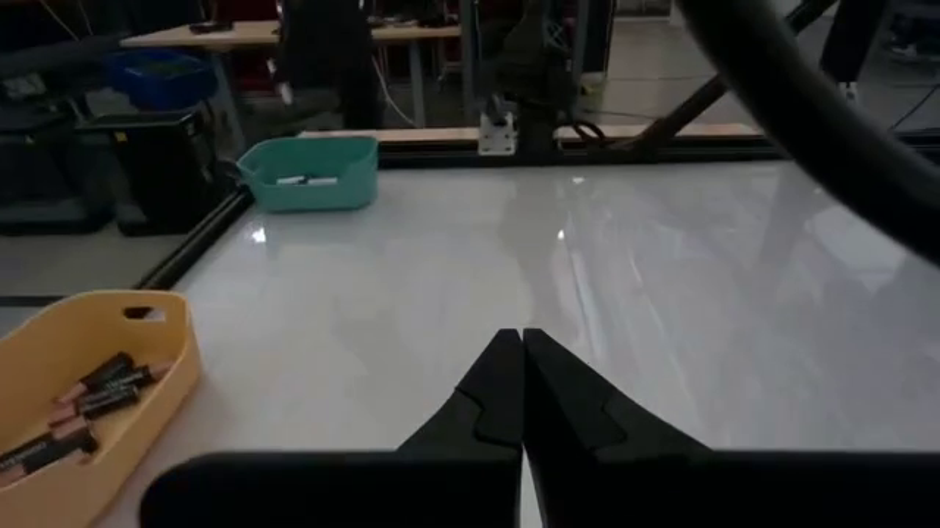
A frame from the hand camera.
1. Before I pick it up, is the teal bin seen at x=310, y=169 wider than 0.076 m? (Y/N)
Y
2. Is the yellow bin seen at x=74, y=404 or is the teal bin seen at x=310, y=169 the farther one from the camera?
teal bin
